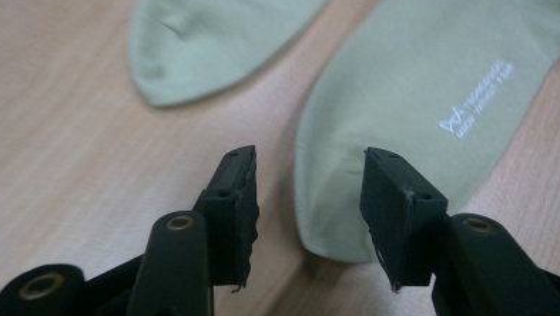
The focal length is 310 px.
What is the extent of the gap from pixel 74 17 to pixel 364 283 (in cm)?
17.6

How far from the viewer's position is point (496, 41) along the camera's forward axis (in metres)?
0.141

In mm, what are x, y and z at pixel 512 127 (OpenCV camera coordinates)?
(96, -13, 126)

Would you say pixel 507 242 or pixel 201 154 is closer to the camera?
pixel 507 242

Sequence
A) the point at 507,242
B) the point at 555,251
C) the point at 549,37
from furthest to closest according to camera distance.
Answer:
the point at 549,37 > the point at 555,251 > the point at 507,242

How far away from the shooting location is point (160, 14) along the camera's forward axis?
14.0 cm

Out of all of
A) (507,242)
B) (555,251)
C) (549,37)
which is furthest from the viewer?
(549,37)

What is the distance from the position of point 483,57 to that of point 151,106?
0.148m

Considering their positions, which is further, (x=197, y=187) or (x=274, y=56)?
(x=274, y=56)

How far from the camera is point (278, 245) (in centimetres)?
11.2

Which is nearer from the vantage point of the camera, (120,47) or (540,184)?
(540,184)

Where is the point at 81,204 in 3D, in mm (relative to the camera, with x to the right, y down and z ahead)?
(-76, 18, 118)

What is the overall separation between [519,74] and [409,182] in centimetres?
10.2

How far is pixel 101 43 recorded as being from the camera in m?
0.145

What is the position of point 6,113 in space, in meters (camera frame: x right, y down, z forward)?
(-0.117, -0.019, 0.133)

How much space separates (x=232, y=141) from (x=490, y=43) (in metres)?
0.126

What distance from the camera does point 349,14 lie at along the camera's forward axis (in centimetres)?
14.9

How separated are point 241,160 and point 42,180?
8.8cm

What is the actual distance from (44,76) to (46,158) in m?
0.041

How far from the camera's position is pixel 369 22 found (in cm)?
14.7

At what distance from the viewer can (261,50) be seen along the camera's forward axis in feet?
0.467

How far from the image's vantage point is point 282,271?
10.9cm

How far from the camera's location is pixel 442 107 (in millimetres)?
130
